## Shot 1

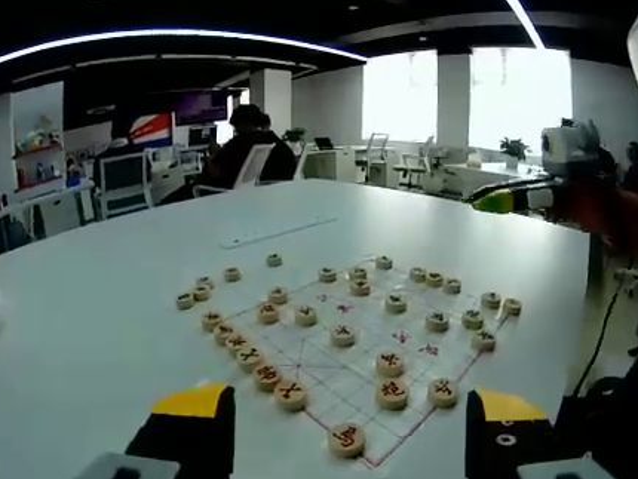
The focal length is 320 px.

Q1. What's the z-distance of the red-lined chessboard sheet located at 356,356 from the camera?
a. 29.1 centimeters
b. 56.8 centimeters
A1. a

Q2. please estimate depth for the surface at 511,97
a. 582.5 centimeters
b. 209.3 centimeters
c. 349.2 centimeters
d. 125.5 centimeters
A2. c

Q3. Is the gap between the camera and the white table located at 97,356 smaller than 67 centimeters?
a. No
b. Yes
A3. b

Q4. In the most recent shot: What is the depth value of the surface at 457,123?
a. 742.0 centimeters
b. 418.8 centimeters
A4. b

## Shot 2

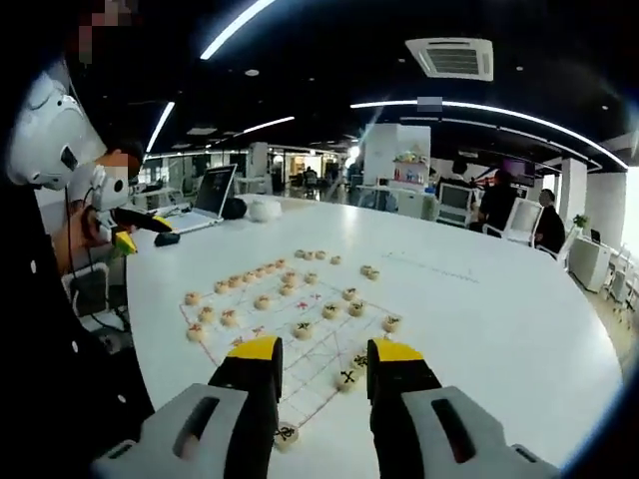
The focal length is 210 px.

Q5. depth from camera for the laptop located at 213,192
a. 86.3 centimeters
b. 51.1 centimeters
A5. a

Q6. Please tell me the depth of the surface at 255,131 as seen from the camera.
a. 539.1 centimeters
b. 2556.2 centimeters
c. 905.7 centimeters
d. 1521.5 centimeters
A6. a

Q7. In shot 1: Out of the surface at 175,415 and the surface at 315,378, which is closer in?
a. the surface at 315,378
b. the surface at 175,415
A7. b

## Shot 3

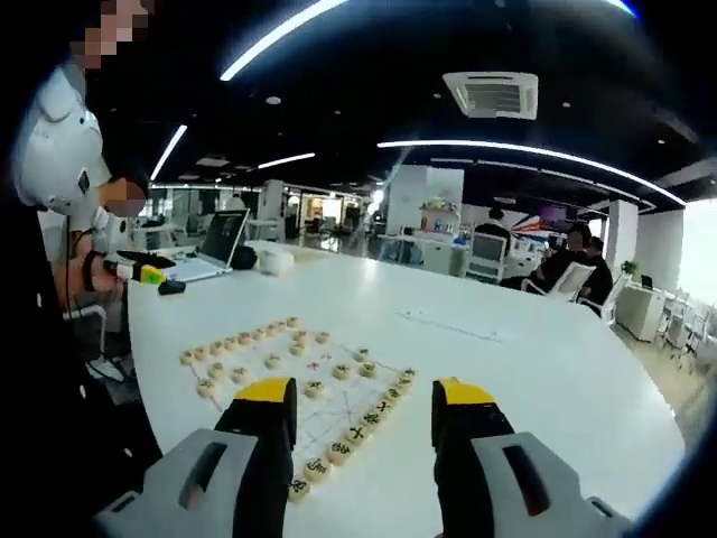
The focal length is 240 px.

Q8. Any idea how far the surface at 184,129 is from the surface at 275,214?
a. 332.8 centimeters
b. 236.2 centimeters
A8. a

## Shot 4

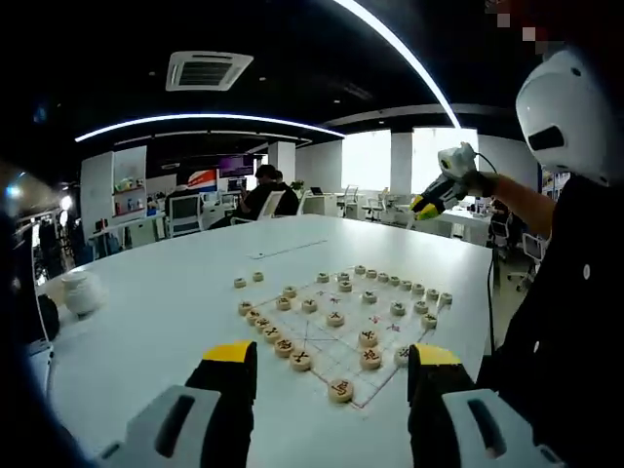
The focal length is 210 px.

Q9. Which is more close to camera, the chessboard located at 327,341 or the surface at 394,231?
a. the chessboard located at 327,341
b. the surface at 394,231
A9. a

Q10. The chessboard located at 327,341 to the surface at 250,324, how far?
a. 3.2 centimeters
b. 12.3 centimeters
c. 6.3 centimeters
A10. b

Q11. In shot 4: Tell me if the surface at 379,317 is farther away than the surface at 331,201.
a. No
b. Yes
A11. a

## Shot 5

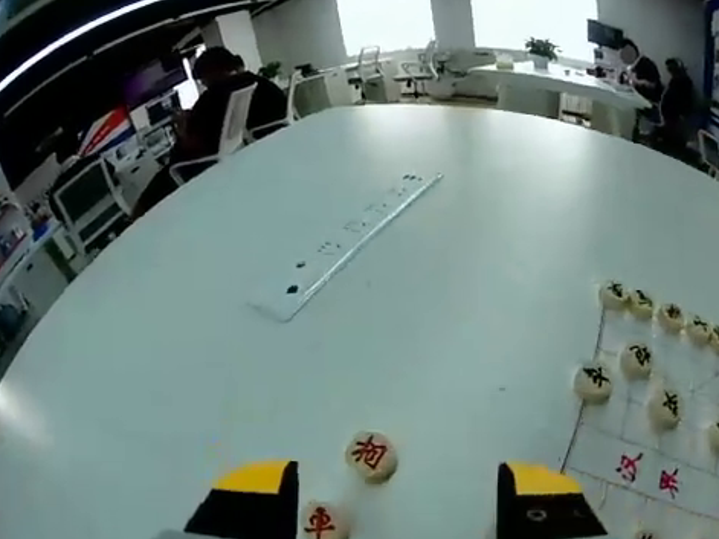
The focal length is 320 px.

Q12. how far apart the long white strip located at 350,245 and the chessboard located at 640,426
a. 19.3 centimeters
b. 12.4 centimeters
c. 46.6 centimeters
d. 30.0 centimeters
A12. d

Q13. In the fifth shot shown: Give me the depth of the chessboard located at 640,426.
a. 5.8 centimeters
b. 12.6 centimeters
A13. b

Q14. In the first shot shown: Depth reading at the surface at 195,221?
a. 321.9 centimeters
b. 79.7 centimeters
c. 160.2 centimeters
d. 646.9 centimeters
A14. b

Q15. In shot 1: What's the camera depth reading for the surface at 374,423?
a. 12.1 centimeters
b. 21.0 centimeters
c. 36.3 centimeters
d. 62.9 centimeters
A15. b

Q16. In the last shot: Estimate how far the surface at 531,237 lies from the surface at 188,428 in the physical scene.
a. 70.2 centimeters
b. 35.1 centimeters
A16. b

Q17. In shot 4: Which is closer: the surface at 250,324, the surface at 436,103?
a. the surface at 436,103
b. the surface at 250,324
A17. b

